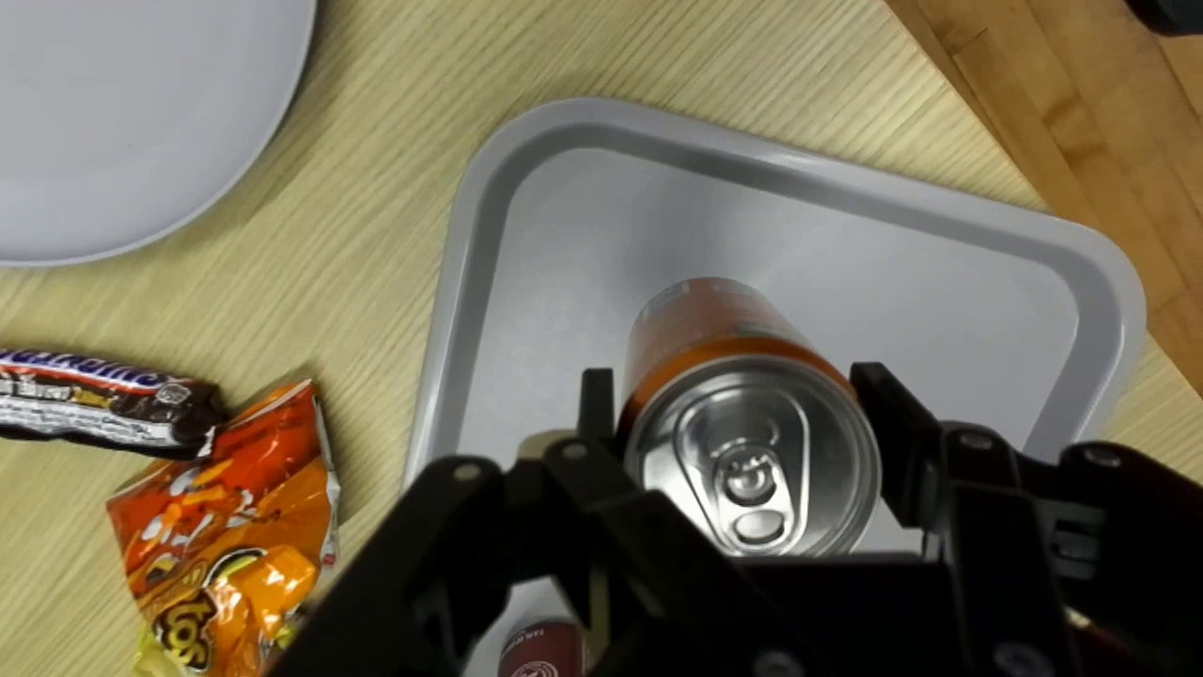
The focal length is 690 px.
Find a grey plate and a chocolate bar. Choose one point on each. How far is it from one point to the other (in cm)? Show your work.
Grey plate: at (624, 198), depth: about 29.1 cm
Chocolate bar: at (89, 401), depth: about 29.6 cm
Offset in the image plane: about 24.6 cm
Depth offset = 29.6 - 29.1 = 0.5 cm
Total distance = sqrt(offset in the image plane^2 + depth offset^2) = sqrt(24.6^2 + 0.5^2) = 24.6 cm
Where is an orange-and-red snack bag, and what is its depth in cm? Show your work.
Pixel: (223, 518)
Edges: (124, 559), (336, 516)
Apparent span = sqrt((336 - 124)^2 + (559 - 516)^2) = 216 px
True span: about 8.9 cm
Distance from the camera = focal length * true span / apparent span = 690 * 8.9 / 216 = 28.4 cm
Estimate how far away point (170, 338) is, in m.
0.308
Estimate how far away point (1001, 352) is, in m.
0.317
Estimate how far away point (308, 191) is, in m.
0.289
